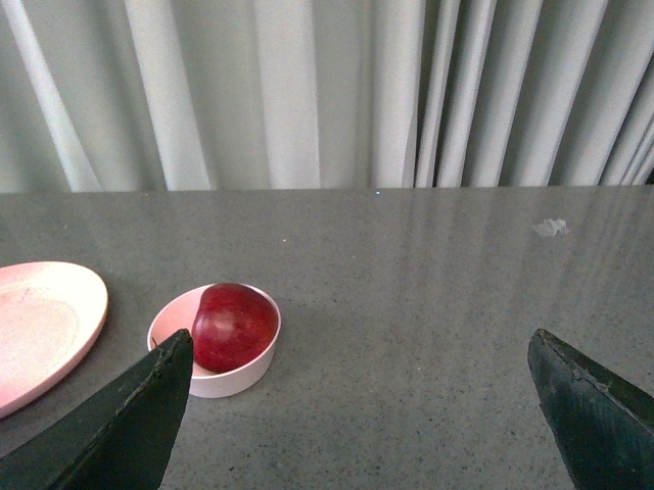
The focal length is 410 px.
### What distance along the pointing axis separates the jaws from the apple at <235, 324> (centimetres)? A rough figure will do. Spell it out.
nineteen centimetres

### Is the tool tip left of the apple at <235, 324>? Write 1 for yes and 0 for no.
0

### What is the forward (approach-axis) distance from the jaw tips to the bowl at <178, 313> (centimetres)? A rough figure will do. Spell it out.
twenty-five centimetres

### left/right distance from the fingertips to the bowl at <178, 313>
(in centimetres) A rough figure will do. Spell it out.
sixteen centimetres left

